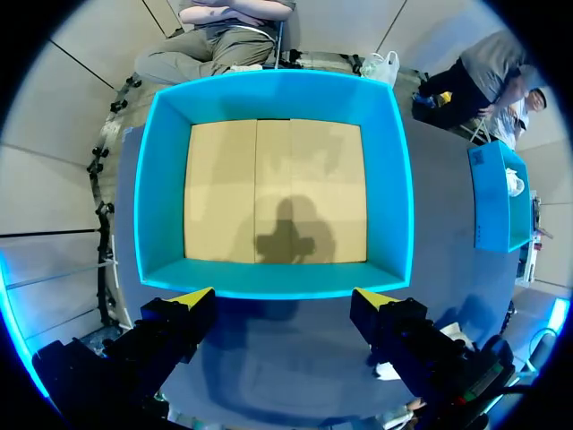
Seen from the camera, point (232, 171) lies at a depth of 33.8 cm.
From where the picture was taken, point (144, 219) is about 21.7 cm away.
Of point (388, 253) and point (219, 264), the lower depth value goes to point (388, 253).
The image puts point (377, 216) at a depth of 30.2 cm.
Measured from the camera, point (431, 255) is 34.6 cm away.
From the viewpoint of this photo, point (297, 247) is 33.8 cm away.
